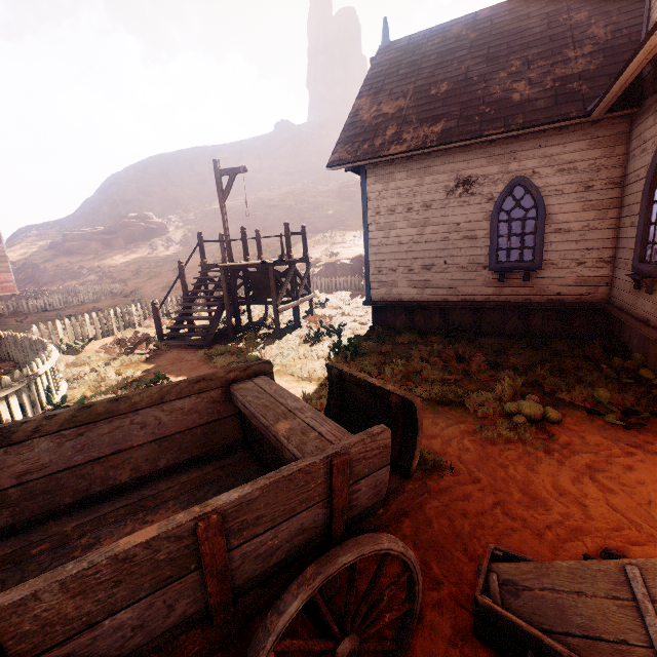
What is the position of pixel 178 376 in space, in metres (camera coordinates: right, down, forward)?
(-3.51, 1.11, 7.67)

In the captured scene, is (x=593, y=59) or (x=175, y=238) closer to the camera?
(x=593, y=59)

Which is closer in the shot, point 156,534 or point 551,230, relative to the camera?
point 156,534

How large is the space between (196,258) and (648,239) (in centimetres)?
4029

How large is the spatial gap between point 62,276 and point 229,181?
41079 mm

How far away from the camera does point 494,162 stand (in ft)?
26.5

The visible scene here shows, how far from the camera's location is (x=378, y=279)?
10062 mm

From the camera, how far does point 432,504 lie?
336 centimetres

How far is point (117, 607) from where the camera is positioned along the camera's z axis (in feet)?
3.80

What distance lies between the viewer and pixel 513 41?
30.8ft

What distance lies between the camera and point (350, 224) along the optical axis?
40.0m

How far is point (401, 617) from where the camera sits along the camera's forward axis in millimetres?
2051

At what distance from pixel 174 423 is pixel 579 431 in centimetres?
500

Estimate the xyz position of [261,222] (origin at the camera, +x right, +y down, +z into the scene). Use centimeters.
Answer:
(-997, -1575, 4869)

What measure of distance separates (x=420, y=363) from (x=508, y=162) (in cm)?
539

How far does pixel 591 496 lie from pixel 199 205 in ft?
219

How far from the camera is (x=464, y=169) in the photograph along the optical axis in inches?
330

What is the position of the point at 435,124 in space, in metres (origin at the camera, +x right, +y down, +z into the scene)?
(2.79, -5.30, 8.54)

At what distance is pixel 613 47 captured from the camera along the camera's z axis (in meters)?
7.60

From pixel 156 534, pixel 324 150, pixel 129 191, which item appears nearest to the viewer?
pixel 156 534

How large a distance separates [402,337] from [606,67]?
24.9 ft

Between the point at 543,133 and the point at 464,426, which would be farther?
the point at 543,133

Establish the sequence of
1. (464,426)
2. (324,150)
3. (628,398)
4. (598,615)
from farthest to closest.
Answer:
(324,150), (628,398), (464,426), (598,615)
